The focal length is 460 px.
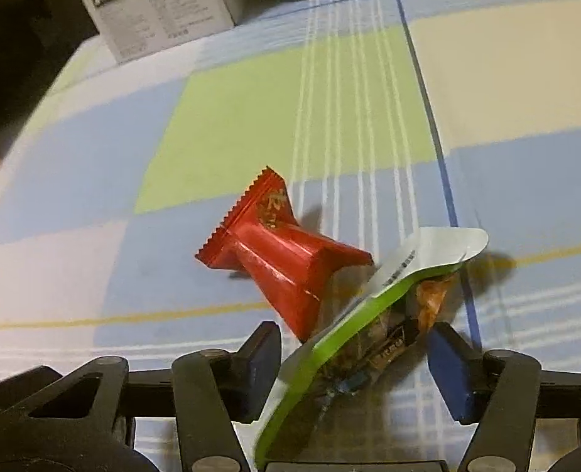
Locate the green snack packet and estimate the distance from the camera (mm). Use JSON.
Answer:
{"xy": [355, 351], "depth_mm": 140}

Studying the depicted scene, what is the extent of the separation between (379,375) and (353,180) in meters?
0.105

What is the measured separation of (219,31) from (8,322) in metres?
0.297

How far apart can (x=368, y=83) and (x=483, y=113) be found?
0.079 meters

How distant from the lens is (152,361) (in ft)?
0.657

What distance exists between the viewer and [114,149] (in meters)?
0.327

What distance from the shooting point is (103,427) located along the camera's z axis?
0.222 feet

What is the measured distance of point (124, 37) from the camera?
0.404 m

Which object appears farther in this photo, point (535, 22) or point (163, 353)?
point (535, 22)

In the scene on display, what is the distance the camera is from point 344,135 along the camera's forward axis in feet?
0.825

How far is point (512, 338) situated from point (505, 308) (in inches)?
0.50

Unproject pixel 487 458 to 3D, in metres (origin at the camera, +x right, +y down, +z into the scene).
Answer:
(0.027, 0.033, 0.058)

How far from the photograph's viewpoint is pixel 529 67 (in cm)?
23.5

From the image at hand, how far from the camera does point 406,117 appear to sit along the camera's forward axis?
24.5cm

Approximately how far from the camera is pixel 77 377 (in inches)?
3.30

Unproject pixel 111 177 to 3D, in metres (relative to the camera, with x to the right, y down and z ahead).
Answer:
(-0.123, -0.038, 0.304)

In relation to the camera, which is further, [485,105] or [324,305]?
[485,105]
